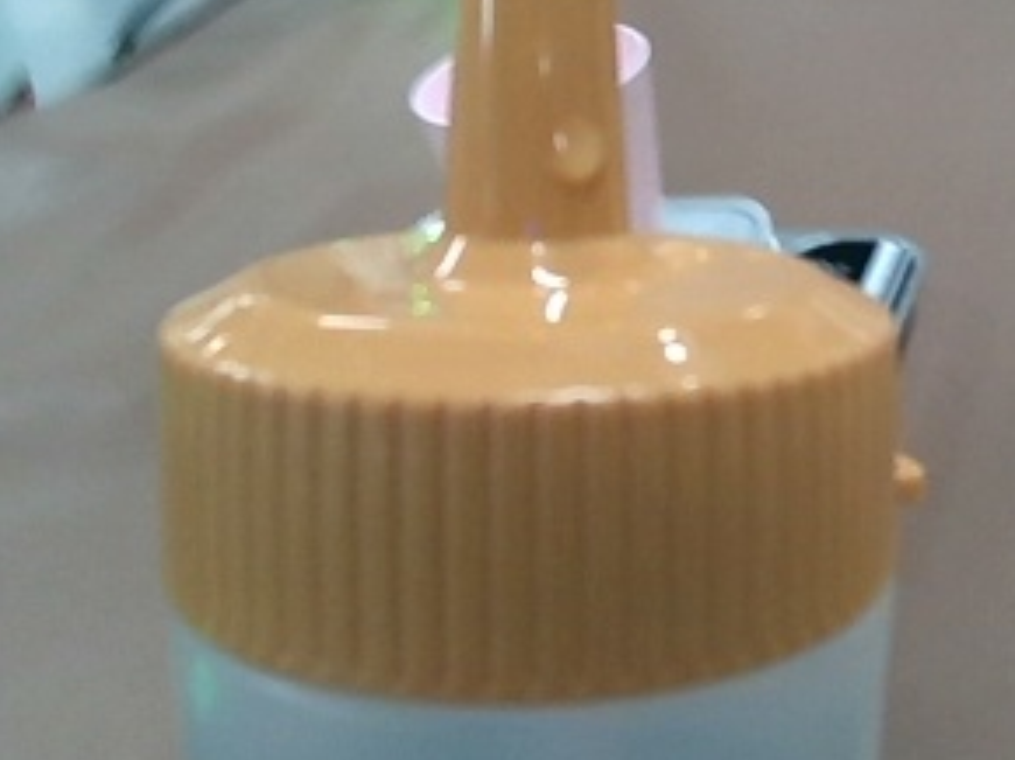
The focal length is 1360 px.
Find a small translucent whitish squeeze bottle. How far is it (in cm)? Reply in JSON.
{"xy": [537, 481], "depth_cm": 8.1}
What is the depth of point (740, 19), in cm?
74.6
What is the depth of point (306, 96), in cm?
79.2
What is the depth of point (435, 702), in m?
0.082
